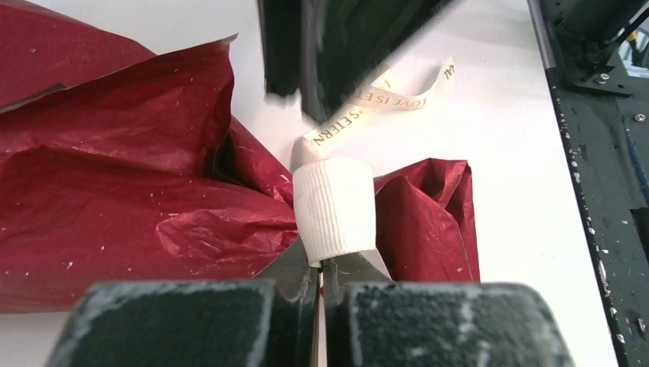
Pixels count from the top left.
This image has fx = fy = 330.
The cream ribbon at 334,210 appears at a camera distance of 0.09 m.
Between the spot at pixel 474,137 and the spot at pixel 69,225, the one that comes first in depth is the spot at pixel 69,225.
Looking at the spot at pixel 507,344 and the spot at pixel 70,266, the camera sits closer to the spot at pixel 507,344.
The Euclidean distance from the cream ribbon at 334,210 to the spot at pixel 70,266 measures 0.14 m.
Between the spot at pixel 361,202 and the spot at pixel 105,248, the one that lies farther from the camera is the spot at pixel 105,248.
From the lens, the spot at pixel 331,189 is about 0.09 m away.
